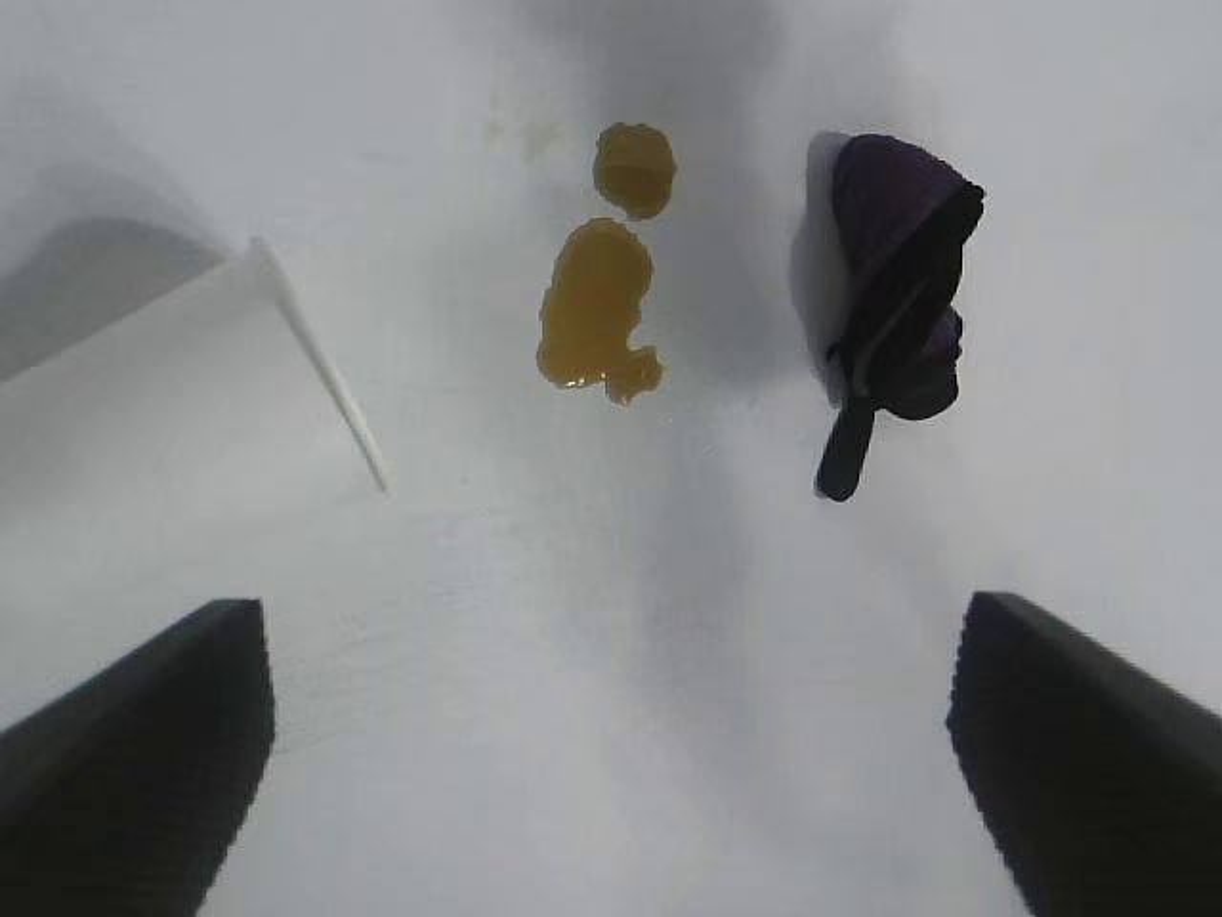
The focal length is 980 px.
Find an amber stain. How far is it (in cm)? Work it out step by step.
Position in the image: (604, 268)
Endpoints: (586, 223), (601, 381)
Size in the image = √((601 - 586)² + (381 - 223)²) = 159 px
True size ≈ 4.8 cm
Distance from the camera = focal length · true size / size in the image = 980 · 4.8 / 159 = 29.6 cm
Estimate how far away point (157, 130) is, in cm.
23.7
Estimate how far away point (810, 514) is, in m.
0.353
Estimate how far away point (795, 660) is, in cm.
35.7
